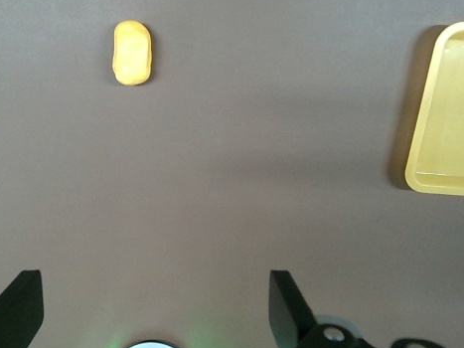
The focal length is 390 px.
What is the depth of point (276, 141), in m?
0.622
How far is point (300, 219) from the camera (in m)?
0.652
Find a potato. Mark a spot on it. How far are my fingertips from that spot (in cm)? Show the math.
Where the fingertips would meet: pixel (156, 296), depth: about 16.4 cm
Potato: pixel (132, 52), depth: about 54.2 cm
Ahead = object depth - fingertip depth = 54.2 - 16.4 = 37.8 cm
Right of the fingertips: about -5.8 cm
Down from the fingertips: about -20.0 cm
Distance = sqrt(ahead^2 + right^2 + down^2) = sqrt(37.8^2 + (-5.8)^2 + (-20.0)^2) = 43.2 cm
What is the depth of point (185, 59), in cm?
59.6
